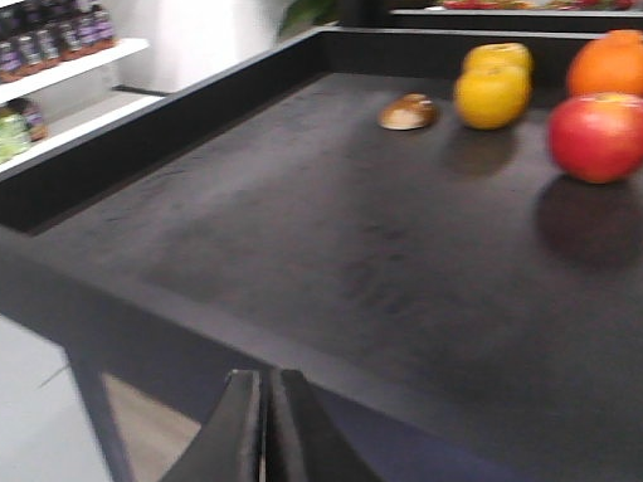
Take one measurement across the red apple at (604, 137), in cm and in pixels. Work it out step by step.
Real span ≈ 8.5 cm
Edge pixels: (604, 93), (604, 181)
Span in pixels = 181 - 93 = 88 px
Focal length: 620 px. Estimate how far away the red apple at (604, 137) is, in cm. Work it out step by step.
Distance = focal length * real span / span in pixels = 620 * 8.5 / 88 = 59.9 cm
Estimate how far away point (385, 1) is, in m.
1.071
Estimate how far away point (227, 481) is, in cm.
7.8
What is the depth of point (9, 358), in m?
1.690
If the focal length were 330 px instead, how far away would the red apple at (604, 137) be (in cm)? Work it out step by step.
Distance = focal length * real span / span in pixels = 330 * 8.5 / 88 = 31.9 cm
